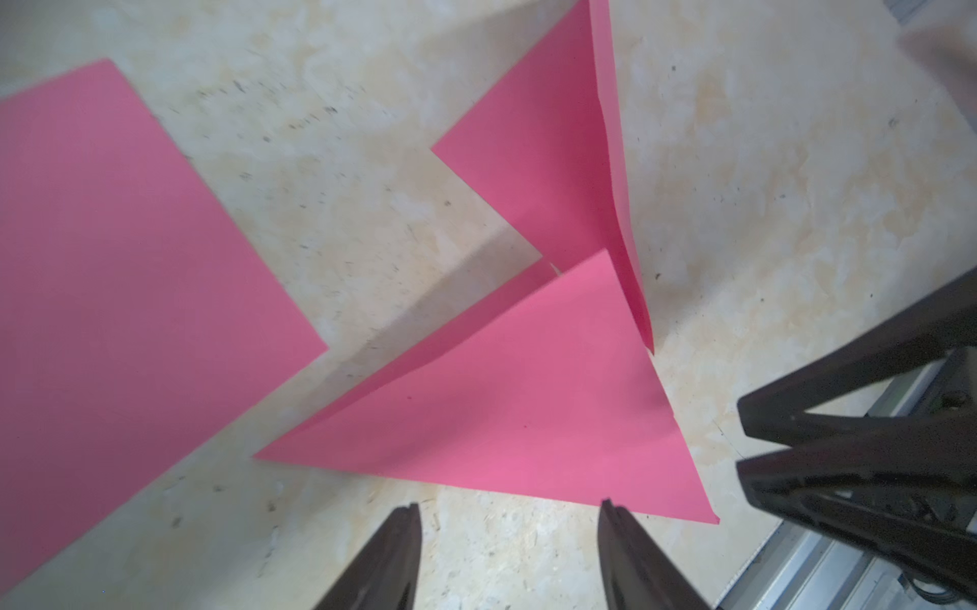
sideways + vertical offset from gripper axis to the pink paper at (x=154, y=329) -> Correction is 16.4 centimetres to the left and 1.0 centimetres up.
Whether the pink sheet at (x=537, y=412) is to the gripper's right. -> Yes
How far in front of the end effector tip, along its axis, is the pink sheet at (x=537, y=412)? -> The pink sheet at (x=537, y=412) is 9.0 centimetres ahead.
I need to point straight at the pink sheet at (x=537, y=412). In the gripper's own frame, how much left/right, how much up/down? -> Aligning the claw with the pink sheet at (x=537, y=412) in the gripper frame takes 2.4 centimetres to the right and 4.6 centimetres down.
